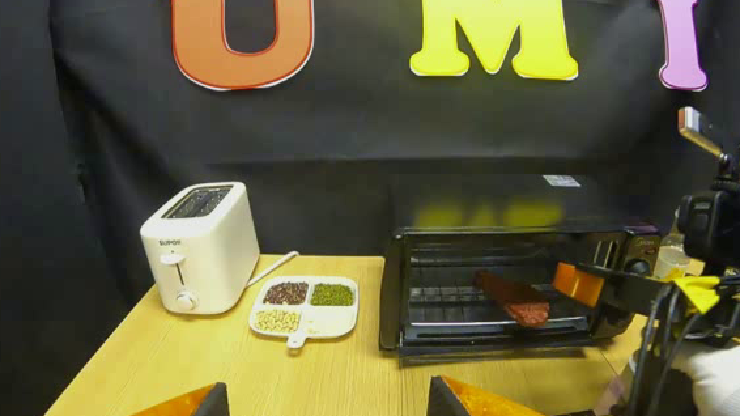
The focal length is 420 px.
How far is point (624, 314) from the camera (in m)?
0.409
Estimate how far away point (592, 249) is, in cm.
40.6
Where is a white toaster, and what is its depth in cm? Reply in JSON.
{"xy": [199, 229], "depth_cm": 52.2}
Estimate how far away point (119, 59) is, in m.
0.651
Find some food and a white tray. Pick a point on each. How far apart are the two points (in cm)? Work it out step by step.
Food: pixel (513, 294), depth ≈ 48.4 cm
White tray: pixel (327, 321), depth ≈ 54.4 cm
Offset across the image ≈ 24.0 cm
Depth offset = 54.4 − 48.4 = 6.0 cm
Total distance = √(offset across the image² + depth offset²) = √(24.0² + 6.0²) = 24.7 cm
